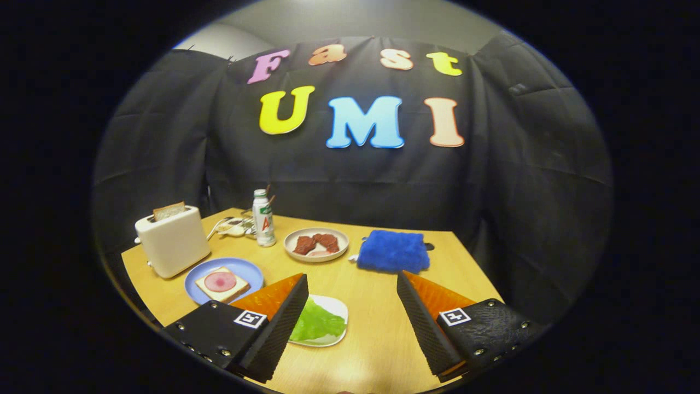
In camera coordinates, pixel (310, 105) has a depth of 64.7 cm.
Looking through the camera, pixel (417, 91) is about 47.0 cm away.
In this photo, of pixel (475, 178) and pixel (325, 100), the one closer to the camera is pixel (475, 178).
